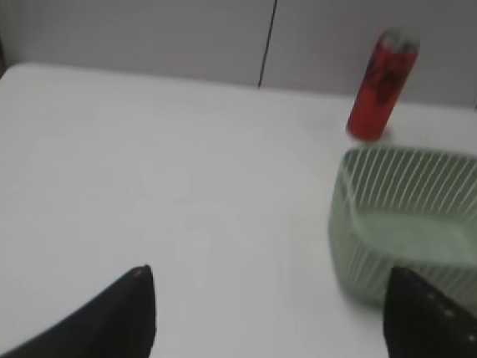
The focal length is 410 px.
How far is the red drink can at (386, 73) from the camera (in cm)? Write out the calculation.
Actual size: about 16.4 cm
Edges: (357, 139), (403, 36)
Size in the image = sqrt((403 - 357)^2 + (139 - 36)^2) = 113 px
Distance = focal length * actual size / size in the image = 410 * 16.4 / 113 = 59.5 cm
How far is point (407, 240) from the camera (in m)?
0.504
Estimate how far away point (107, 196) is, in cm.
50.0
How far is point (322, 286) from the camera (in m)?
0.450
